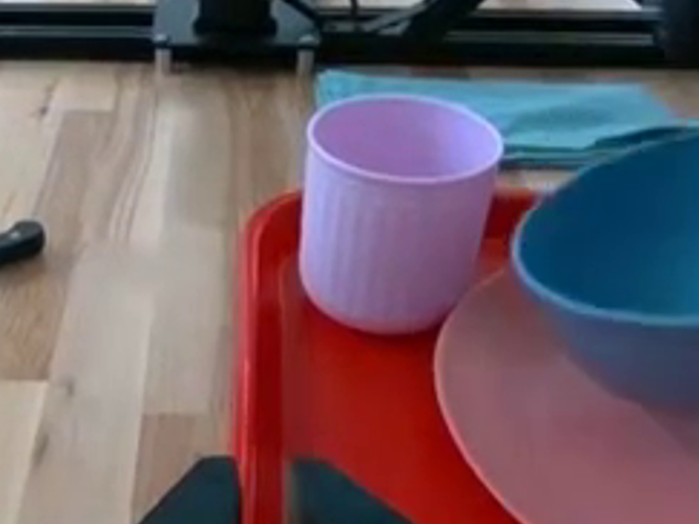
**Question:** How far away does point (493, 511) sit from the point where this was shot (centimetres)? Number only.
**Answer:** 37.3

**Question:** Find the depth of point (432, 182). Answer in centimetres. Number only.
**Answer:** 40.8

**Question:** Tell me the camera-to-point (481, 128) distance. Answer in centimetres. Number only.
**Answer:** 44.4

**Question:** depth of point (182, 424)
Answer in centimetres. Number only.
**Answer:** 39.8

